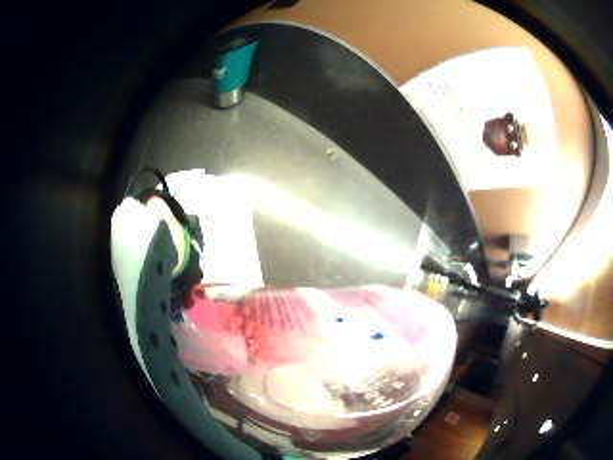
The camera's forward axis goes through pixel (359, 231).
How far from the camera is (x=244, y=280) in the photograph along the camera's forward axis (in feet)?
0.732

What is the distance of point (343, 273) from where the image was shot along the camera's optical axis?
0.344 meters

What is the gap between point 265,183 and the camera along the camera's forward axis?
254mm

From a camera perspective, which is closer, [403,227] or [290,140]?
[290,140]

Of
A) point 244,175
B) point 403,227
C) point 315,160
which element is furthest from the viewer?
point 403,227

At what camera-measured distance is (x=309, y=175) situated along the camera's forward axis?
30.3 centimetres

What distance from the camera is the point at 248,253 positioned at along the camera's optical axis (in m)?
0.231

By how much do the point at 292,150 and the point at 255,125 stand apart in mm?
106

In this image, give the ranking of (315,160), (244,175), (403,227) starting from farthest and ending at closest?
(403,227) > (315,160) > (244,175)

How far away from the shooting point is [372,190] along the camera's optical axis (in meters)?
0.388

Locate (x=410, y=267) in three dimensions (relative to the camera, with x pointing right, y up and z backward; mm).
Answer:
(162, -112, -471)

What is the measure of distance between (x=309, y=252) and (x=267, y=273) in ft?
0.309

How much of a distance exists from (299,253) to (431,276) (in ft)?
1.745

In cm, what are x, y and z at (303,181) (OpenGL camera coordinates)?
(-11.4, 10.3, -29.7)

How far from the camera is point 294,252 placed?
0.287 m

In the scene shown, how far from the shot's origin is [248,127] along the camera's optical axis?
0.727 ft

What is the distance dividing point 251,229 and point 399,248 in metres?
0.372

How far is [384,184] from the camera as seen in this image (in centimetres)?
40.4

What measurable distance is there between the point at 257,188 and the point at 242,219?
6.3 centimetres

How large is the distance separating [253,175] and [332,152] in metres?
0.179

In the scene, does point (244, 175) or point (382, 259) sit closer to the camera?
point (244, 175)

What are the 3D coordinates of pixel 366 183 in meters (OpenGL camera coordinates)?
(0.018, 0.121, -0.379)

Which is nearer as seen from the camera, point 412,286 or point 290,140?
point 290,140
